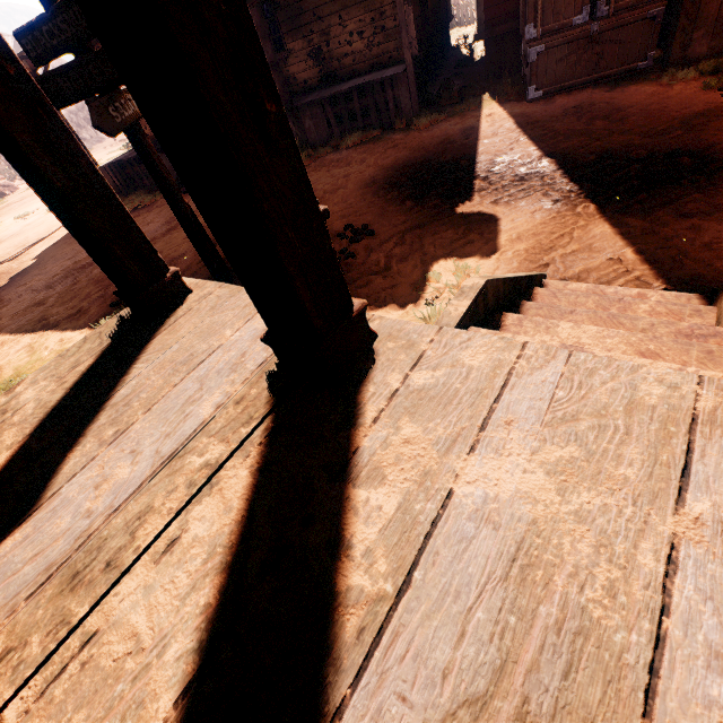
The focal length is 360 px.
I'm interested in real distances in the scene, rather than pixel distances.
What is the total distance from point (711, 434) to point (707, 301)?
198 centimetres

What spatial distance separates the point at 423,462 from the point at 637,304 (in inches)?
80.7

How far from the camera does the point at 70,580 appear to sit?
4.07ft

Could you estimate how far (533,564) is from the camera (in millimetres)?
905

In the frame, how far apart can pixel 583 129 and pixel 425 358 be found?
601cm

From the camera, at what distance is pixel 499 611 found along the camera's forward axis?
33.7 inches

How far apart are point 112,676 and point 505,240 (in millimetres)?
4187

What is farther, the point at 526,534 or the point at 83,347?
the point at 83,347

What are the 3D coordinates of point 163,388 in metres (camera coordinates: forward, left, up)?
(1.89, 1.04, -0.14)

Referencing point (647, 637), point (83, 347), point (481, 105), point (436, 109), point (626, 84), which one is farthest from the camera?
point (436, 109)

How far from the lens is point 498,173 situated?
513 centimetres

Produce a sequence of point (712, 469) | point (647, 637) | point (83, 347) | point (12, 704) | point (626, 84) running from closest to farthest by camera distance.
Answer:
point (647, 637)
point (712, 469)
point (12, 704)
point (83, 347)
point (626, 84)

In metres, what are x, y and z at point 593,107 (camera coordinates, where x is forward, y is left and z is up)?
(5.88, -3.78, 4.13)

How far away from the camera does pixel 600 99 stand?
6.04m

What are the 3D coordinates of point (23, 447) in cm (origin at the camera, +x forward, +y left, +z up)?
(184, 173, -44)

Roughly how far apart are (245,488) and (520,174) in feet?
17.5

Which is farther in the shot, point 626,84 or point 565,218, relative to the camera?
point 626,84

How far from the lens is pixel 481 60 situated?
11.2 meters

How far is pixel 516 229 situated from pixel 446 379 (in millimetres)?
3244

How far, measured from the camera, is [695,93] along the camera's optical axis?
5.20m

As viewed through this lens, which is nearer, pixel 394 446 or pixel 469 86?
pixel 394 446

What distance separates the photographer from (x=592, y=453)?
1057 mm

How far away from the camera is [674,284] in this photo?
2.77 m
